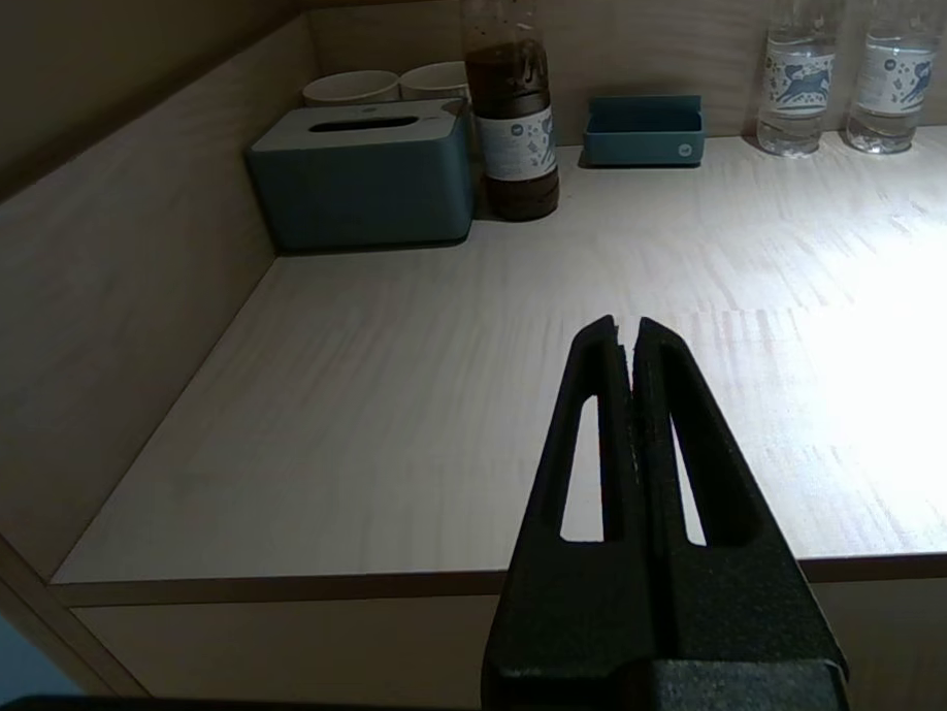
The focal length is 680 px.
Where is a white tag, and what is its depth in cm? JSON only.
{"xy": [516, 139], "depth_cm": 53.5}
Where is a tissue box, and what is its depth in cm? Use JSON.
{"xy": [360, 173], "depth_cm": 51.4}
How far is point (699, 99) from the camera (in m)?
0.655
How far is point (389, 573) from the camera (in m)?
0.309
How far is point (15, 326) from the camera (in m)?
0.301
